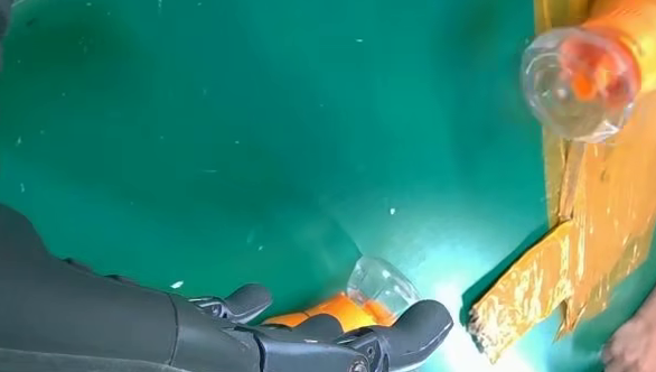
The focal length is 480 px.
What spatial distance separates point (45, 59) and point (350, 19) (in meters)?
0.123

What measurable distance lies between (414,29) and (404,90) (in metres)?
0.031

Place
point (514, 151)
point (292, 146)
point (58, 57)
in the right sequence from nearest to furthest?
1. point (58, 57)
2. point (292, 146)
3. point (514, 151)

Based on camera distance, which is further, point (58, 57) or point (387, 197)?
point (387, 197)

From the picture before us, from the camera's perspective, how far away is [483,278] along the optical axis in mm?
391

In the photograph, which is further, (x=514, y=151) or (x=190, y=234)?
(x=514, y=151)

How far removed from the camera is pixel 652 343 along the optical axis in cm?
64.3

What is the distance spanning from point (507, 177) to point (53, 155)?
281 mm

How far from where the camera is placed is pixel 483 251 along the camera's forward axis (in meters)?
0.371

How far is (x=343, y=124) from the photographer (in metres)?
0.243

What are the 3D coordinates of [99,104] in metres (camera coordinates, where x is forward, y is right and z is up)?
(0.178, -0.085, 0.030)

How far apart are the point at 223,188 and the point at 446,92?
13.4 cm

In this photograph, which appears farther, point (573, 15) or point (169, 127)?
point (573, 15)

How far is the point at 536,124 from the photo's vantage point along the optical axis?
329mm

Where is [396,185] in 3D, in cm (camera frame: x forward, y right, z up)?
(28.4, 4.1, 0.0)

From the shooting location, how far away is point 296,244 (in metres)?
0.264

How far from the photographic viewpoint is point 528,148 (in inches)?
13.24

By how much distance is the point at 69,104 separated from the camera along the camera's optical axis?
0.173m

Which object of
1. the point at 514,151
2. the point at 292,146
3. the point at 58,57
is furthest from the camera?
the point at 514,151

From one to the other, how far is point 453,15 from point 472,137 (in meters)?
0.081

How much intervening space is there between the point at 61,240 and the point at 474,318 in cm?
32.9

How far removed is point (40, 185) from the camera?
0.591 feet

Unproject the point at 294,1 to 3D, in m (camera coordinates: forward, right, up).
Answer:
(0.201, -0.013, 0.076)
